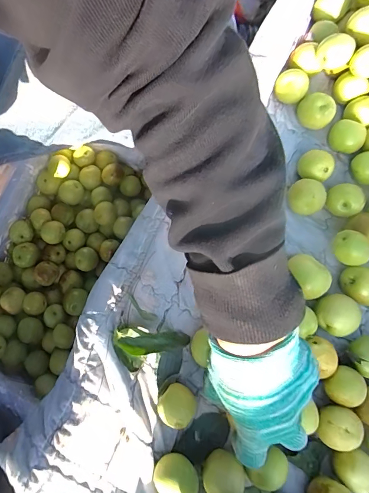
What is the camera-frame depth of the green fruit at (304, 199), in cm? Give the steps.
Opposite edges: (287, 197), (326, 197)
True size across the view ~ 4.1 cm
Size in pixels = 326 - 287 = 39 px
Focal length ~ 350 px
Depth = focal length * true size / size in pixels = 350 * 4.1 / 39 = 36.8 cm
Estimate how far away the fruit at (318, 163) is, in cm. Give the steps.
Opposite edges: (296, 165), (335, 165)
True size across the view ~ 4.2 cm
Size in pixels = 335 - 296 = 39 px
Depth = focal length * true size / size in pixels = 350 * 4.2 / 39 = 37.7 cm
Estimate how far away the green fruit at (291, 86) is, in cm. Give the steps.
Opposite edges: (291, 68), (291, 105)
True size across the view ~ 4.3 cm
Size in pixels = 105 - 68 = 37 px
Depth = focal length * true size / size in pixels = 350 * 4.3 / 37 = 40.7 cm
